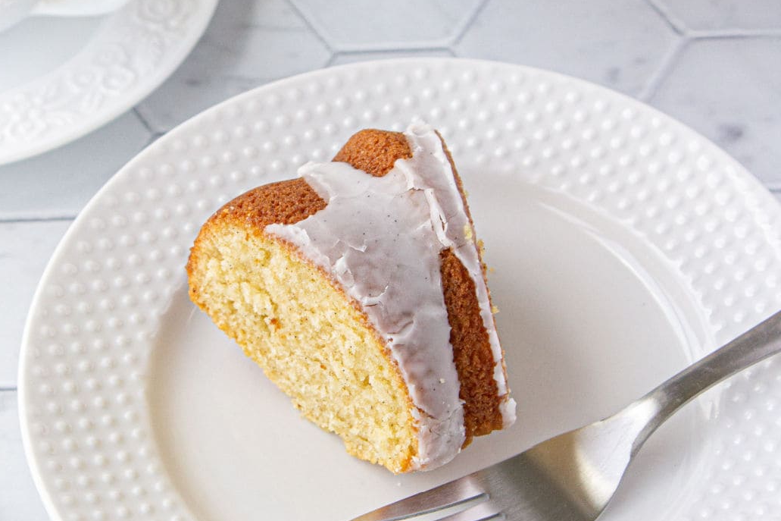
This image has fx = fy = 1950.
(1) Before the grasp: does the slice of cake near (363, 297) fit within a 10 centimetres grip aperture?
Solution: Yes.
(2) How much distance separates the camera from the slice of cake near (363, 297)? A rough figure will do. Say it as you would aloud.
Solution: Forty-nine centimetres.
